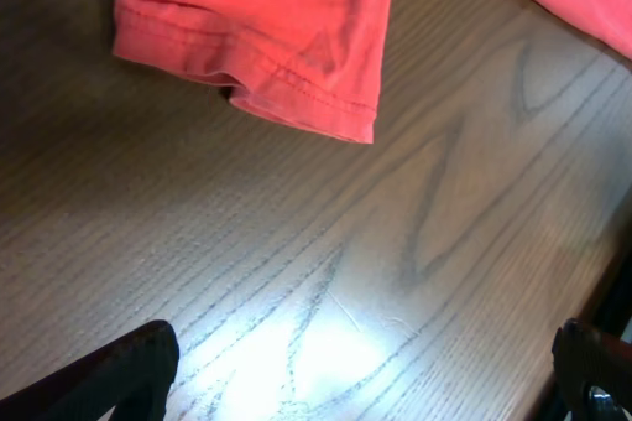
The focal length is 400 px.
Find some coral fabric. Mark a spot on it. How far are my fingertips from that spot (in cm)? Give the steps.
Where the fingertips would meet: pixel (363, 341), depth ≈ 9.5 cm
Coral fabric: pixel (275, 36), depth ≈ 18.6 cm
Ahead = object depth − fingertip depth = 18.6 − 9.5 = 9.1 cm
Right of the fingertips ≈ -4.2 cm
Down from the fingertips ≈ -10.9 cm
Distance = √(ahead² + right² + down²) = √(9.1² + (-4.2)² + (-10.9)²) = 14.8 cm
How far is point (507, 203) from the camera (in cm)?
27.6
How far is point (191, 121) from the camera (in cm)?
17.8
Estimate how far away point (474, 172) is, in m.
0.261
